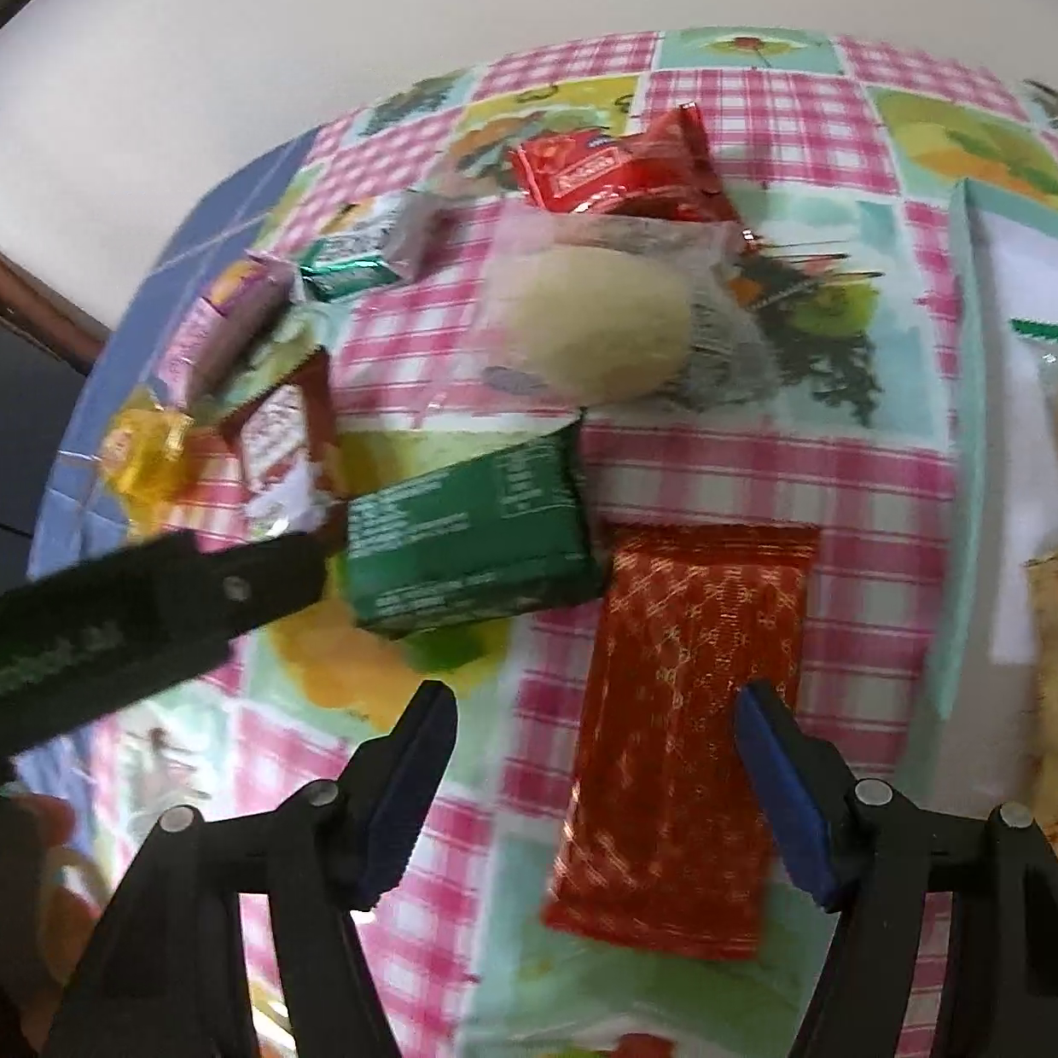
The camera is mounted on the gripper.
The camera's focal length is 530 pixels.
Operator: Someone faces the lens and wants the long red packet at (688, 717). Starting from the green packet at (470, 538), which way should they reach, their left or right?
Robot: Left
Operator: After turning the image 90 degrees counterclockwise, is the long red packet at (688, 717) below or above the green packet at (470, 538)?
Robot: Above
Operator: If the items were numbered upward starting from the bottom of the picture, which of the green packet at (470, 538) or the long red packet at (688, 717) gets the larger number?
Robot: The green packet
